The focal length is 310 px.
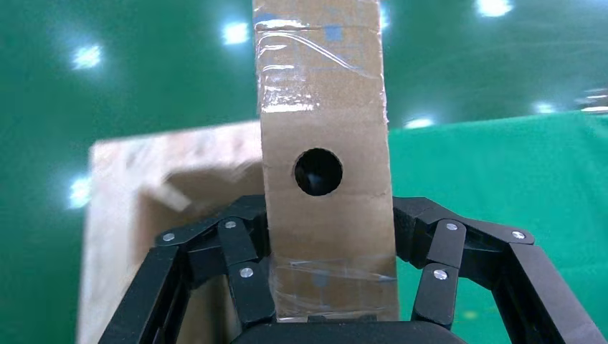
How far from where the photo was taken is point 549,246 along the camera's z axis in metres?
0.60

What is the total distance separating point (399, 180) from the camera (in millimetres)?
622

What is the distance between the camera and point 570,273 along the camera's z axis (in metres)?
0.59

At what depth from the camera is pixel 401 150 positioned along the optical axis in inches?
25.08

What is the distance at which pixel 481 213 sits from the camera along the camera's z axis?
612 mm
